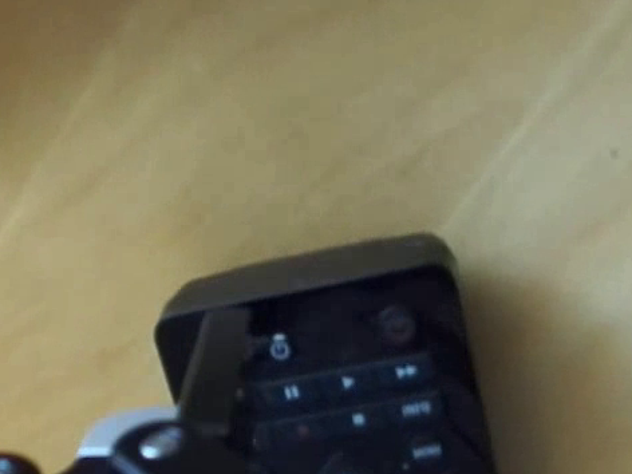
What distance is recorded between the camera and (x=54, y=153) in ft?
0.64

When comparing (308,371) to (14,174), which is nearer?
(308,371)

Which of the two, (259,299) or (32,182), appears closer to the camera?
(259,299)

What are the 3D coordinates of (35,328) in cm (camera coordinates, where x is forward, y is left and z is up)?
(20.6, 5.8, -1.9)

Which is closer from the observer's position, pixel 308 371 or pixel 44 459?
pixel 308 371

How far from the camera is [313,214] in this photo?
0.19m

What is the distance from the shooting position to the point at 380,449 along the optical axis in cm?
17.5

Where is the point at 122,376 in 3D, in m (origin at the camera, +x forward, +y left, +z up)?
(0.208, 0.041, -0.029)

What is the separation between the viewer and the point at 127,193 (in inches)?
7.69

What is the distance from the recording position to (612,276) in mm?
191

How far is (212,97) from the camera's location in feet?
0.61

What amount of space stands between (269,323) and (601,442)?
0.258 feet

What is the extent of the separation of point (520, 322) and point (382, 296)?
0.04 metres

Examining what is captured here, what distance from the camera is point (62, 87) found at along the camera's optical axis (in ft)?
0.62

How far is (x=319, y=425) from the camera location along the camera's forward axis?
0.573 ft

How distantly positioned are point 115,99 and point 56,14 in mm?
19

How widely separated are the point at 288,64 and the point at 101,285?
6.0 centimetres
